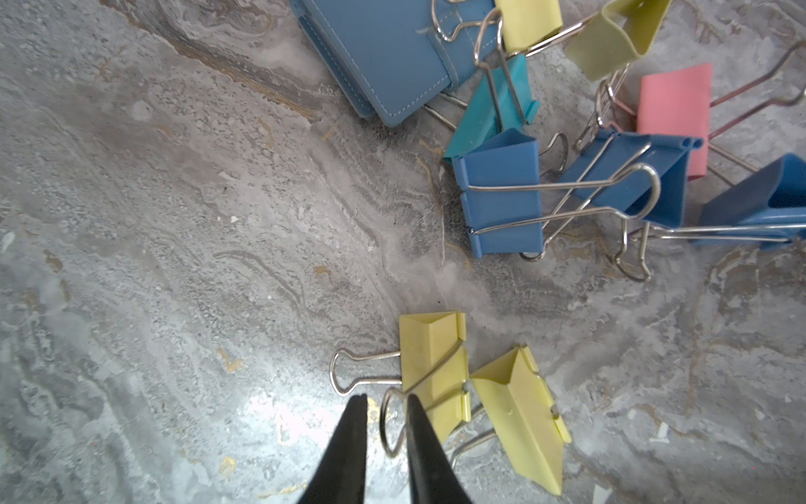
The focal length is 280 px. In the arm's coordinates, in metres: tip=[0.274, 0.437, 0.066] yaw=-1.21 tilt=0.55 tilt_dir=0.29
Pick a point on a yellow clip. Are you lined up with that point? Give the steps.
Yellow clip: at (431, 361)
Where the gripper would land: (384, 362)
Gap right in the picture ≈ 0.020 m
Gap up in the picture ≈ 0.005 m
Picture right, in the arm's axes = (cos(yaw), sin(yaw)) = (cos(-1.21), sin(-1.21)) = (0.353, -0.936)
Picture up, in the arm's axes = (-sin(yaw), cos(yaw)) = (0.936, 0.353)
Move = gap right × picture right + gap up × picture up = 0.020 × (0.353, -0.936) + 0.005 × (0.936, 0.353) = (0.012, -0.017) m
New position = tip + move = (0.274, 0.437) + (0.012, -0.017) = (0.286, 0.420) m
Distance to move = √(0.012² + (-0.017)²) = 0.021 m
Lined up (within 0.02 m)? 0.021 ≥ 0.02, so no
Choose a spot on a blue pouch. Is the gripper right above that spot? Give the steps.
Blue pouch: at (384, 56)
Where the gripper would land: (384, 362)
Gap right in the picture ≈ -0.002 m
Gap up in the picture ≈ 0.139 m
Picture right, in the arm's axes = (cos(yaw), sin(yaw)) = (cos(-1.21), sin(-1.21)) = (0.353, -0.936)
Picture up, in the arm's axes = (-sin(yaw), cos(yaw)) = (0.936, 0.353)
Move = gap right × picture right + gap up × picture up = -0.002 × (0.353, -0.936) + 0.139 × (0.936, 0.353) = (0.129, 0.051) m
New position = tip + move = (0.274, 0.437) + (0.129, 0.051) = (0.403, 0.488) m
Distance to move = √(0.129² + 0.051²) = 0.139 m
Lined up (within 0.02 m)? 0.139 ≥ 0.02, so no
